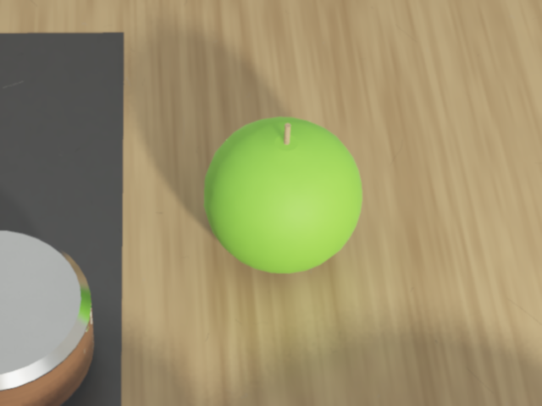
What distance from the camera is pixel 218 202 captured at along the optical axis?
655mm

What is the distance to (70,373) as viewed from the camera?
0.620 meters

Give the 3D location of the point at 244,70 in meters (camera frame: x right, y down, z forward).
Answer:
(-0.013, -0.067, 0.778)

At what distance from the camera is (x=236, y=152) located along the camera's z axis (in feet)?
2.147

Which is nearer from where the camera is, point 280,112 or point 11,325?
point 11,325

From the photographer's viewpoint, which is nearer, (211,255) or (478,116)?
(211,255)

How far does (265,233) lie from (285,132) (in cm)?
4.3

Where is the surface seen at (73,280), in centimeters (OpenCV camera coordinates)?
(-8.1, 3.2, 63.2)

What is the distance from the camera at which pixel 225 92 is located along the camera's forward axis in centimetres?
76.6

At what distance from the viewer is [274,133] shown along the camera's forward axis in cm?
65.7

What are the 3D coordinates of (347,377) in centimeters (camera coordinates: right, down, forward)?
(3.2, 7.3, 64.8)

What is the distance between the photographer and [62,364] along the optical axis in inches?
24.02

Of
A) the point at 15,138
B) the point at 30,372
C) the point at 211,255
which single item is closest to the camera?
the point at 30,372

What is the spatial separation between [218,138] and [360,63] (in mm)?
92

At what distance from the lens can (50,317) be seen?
2.028ft

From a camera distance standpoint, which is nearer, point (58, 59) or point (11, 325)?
point (11, 325)

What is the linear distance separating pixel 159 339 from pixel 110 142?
12.2 cm

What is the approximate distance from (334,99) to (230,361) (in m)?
0.172

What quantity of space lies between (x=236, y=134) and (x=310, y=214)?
0.170 ft

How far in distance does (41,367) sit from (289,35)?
0.869ft

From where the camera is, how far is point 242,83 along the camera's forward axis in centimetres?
77.1

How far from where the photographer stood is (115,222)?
702 millimetres

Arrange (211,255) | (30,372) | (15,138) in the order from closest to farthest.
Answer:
(30,372)
(211,255)
(15,138)
